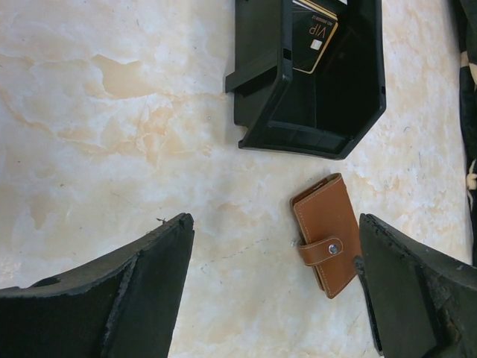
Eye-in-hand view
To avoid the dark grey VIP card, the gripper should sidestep left.
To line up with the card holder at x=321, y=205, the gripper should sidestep right.
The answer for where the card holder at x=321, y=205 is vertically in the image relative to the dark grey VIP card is down.
